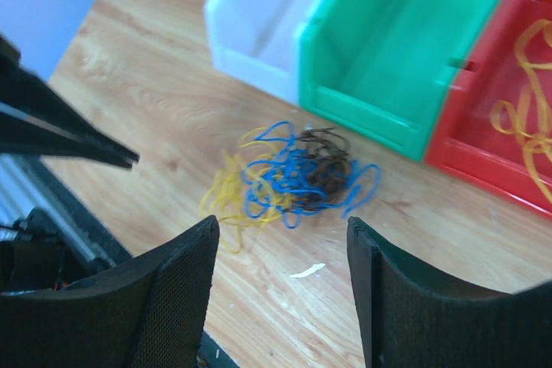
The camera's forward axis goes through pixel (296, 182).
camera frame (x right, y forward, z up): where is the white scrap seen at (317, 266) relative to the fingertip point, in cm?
(2.4, 14.8, -5.7)
